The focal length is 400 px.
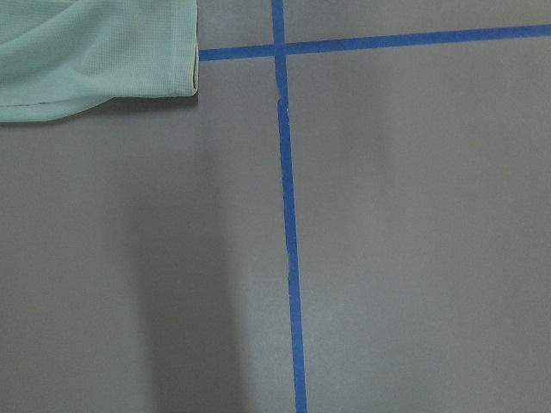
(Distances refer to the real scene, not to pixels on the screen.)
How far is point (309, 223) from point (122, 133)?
0.625ft

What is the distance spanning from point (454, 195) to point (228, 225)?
0.678ft

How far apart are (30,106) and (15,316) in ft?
0.649

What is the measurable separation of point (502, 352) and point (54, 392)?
1.376 feet

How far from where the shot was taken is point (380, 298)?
36.5 centimetres

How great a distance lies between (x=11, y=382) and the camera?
37.7 cm

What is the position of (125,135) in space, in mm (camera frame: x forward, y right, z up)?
(366, -139, 64)

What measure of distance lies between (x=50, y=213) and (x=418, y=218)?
34.0 centimetres

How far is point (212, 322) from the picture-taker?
369 mm

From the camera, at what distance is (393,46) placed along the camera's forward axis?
35.6 centimetres

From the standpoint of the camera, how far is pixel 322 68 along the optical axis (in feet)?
1.176

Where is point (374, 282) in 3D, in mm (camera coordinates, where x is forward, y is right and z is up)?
(365, 89, -71)

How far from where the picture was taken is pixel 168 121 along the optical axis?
14.36 inches

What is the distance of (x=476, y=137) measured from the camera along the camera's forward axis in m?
0.357

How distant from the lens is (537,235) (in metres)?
0.359

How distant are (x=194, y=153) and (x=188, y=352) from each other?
18.5cm

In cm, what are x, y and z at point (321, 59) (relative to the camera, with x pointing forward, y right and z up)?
(35.8, 4.0, 13.1)

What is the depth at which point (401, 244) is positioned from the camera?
0.363 meters
